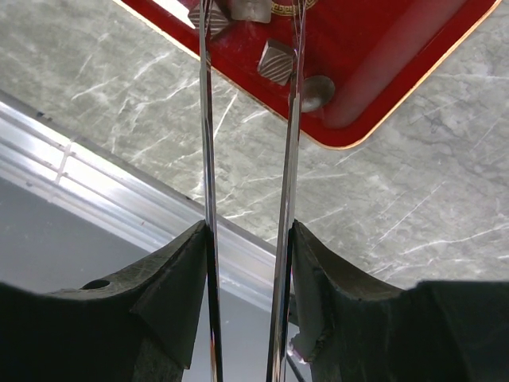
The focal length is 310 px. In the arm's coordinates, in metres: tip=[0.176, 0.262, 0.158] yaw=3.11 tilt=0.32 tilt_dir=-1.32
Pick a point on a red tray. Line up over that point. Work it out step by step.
Red tray: pixel (377, 47)
Where the gripper would land: (271, 119)
Offset right in the picture ~ 0.078 m
Offset up in the picture ~ 0.060 m
Picture right, in the arm's axes = (cos(yaw), sin(yaw)) = (cos(3.11), sin(3.11)) = (-1.000, 0.032)
Picture up, in the arm's axes = (-sin(yaw), cos(yaw)) = (-0.032, -1.000)
Move = offset right * picture right + offset up * picture up = 0.078 * (-1.000, 0.032) + 0.060 * (-0.032, -1.000) = (-0.080, -0.058) m
Goal = tip + move = (0.176, 0.262) + (-0.080, -0.058) = (0.096, 0.204) m
Distance to move = sqrt((-0.080)**2 + (-0.058)**2) = 0.099 m
Already lined up (within 0.02 m)? 0.099 >= 0.02, so no
